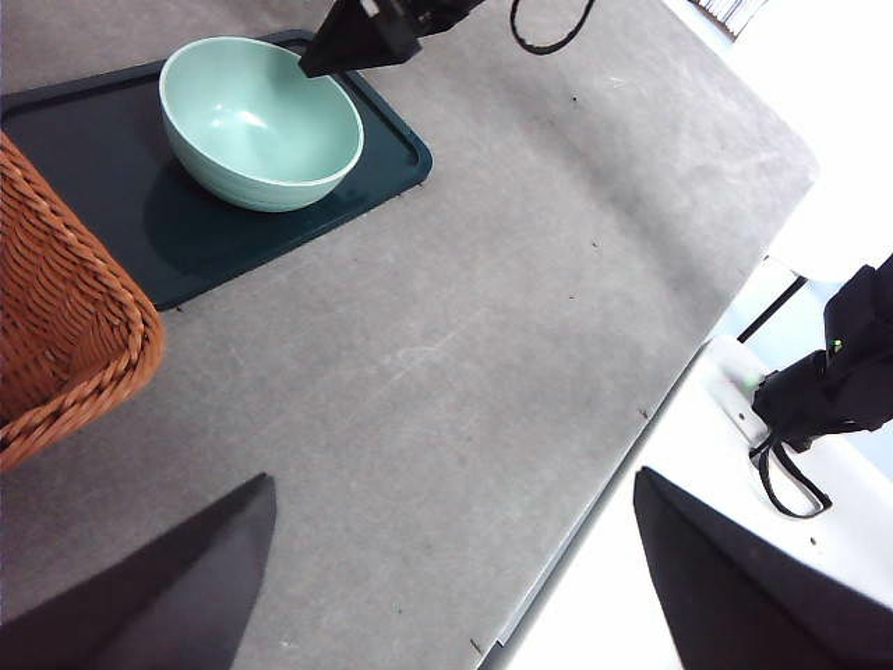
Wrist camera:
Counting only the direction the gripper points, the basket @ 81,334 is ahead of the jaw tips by 18 cm.
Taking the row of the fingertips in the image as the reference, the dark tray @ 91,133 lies above it.
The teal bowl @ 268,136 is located 39 cm from the end effector's fingertips.
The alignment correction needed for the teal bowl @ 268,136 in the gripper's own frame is 13 cm to the left and 5 cm up.
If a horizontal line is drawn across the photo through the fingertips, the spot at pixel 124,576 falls below it.
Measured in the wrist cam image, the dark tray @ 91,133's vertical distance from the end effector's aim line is 5 cm up.
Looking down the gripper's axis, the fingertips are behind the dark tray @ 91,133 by 30 cm.
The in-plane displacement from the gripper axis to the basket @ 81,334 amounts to 18 cm to the left and 3 cm down.
